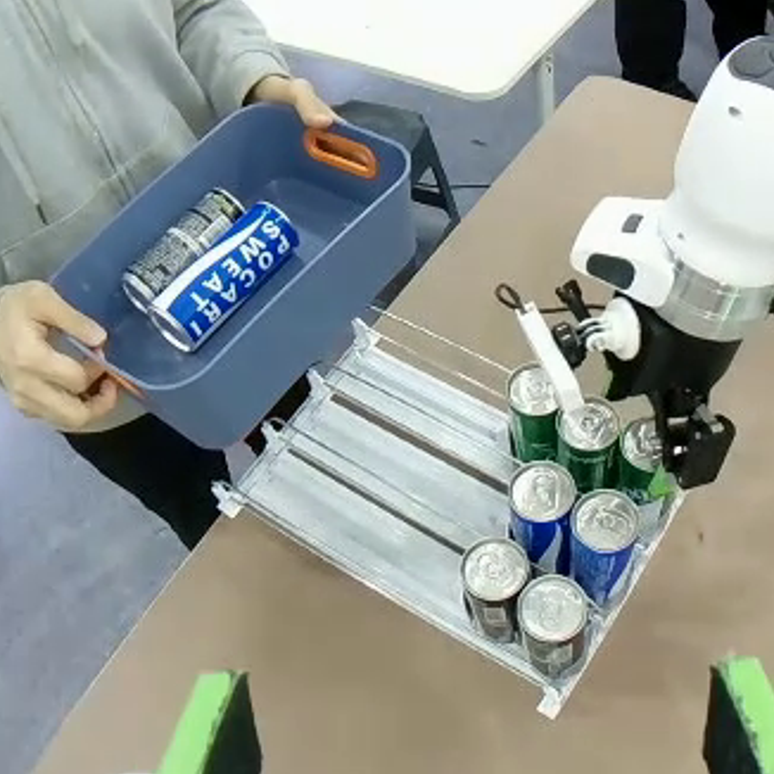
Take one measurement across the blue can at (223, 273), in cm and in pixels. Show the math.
Real size ≈ 5.1 cm
Opposite edges: (204, 254), (248, 298)
Apparent size = sqrt((248 - 204)^2 + (298 - 254)^2) = 62 px
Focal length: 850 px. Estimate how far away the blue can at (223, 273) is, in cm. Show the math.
Distance from the camera = focal length * real size / apparent size = 850 * 5.1 / 62 = 69.9 cm
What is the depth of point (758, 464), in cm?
79.3
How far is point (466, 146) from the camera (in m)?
2.391
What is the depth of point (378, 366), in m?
0.879
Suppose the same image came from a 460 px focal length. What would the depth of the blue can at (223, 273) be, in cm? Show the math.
Distance from the camera = focal length * real size / apparent size = 460 * 5.1 / 62 = 37.8 cm
